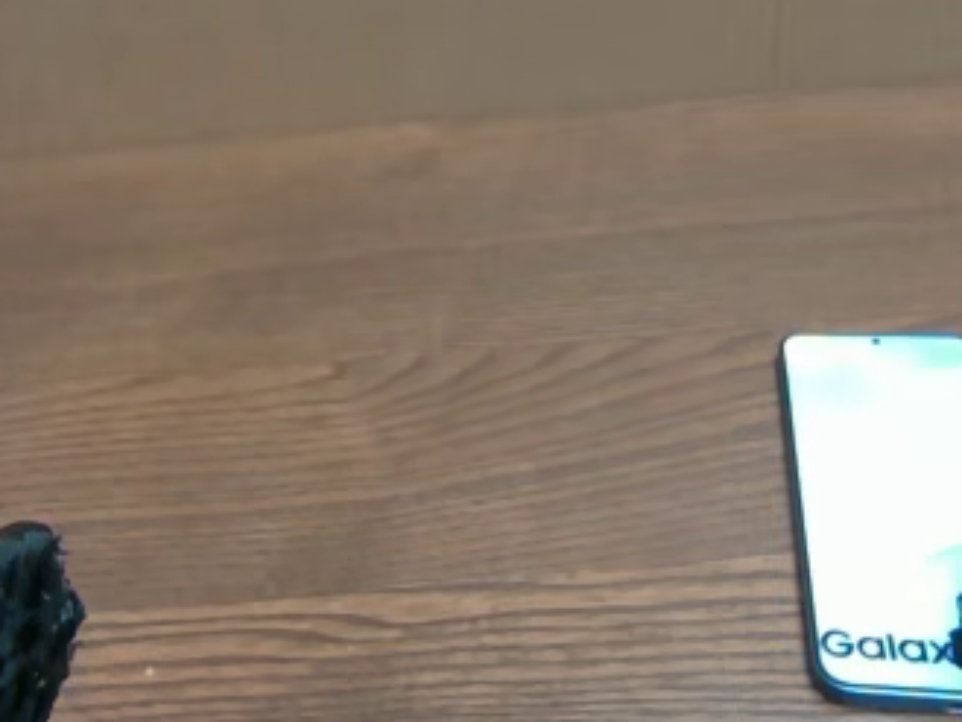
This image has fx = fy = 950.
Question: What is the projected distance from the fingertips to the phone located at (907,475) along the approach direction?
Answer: Roughly 0.173 m ahead of the tips.

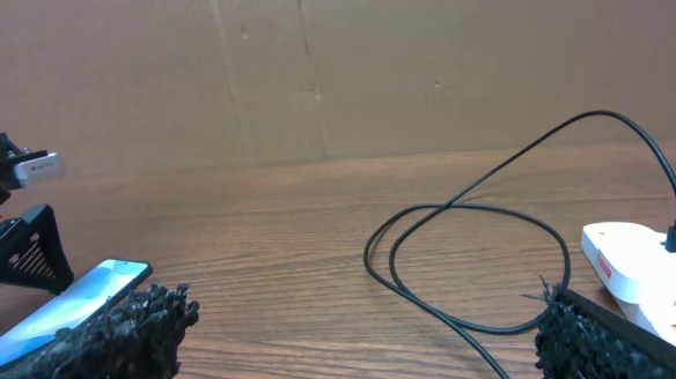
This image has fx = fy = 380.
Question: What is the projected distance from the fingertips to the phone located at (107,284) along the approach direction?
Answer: Roughly 0.235 m ahead of the tips.

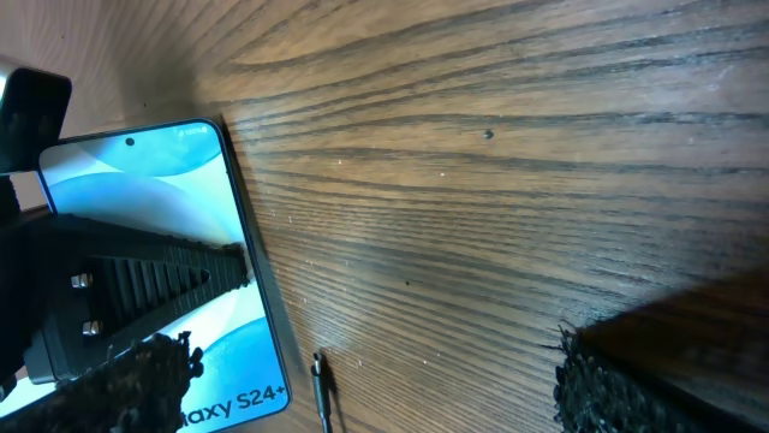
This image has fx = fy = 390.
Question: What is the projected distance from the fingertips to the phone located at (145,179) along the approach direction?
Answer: Roughly 0.087 m ahead of the tips.

